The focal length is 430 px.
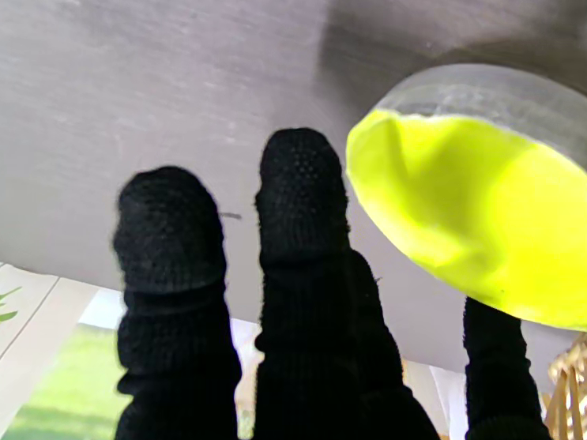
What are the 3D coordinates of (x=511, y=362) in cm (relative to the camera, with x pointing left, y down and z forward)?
(-7.0, 4.6, 13.1)

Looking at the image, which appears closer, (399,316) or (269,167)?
(269,167)

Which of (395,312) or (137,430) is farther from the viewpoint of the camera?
(395,312)

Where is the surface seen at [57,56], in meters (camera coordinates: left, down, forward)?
(0.074, -0.052, 0.149)

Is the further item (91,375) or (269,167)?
(91,375)

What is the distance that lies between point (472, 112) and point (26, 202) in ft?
0.941

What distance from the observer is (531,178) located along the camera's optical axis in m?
0.085

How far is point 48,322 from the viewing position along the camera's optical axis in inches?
19.13

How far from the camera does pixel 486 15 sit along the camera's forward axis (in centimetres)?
8.9

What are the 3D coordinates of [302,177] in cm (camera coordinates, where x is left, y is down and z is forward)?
(-0.2, -0.8, 8.5)

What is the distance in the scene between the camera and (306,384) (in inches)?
3.15

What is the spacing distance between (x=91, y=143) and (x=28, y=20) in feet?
0.213

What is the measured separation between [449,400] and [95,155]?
0.410 meters

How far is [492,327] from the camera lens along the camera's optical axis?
0.458 ft

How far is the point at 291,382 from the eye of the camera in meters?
0.081

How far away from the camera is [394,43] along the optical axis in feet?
0.341

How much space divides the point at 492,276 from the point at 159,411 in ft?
0.296

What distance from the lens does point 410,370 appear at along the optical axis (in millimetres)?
458

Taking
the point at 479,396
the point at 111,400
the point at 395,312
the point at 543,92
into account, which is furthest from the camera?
the point at 111,400

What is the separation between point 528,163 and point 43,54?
0.150 m

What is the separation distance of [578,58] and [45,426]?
491 mm

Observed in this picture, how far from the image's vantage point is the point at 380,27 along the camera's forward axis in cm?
10.1

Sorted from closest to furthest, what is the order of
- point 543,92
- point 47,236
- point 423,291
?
point 543,92
point 423,291
point 47,236
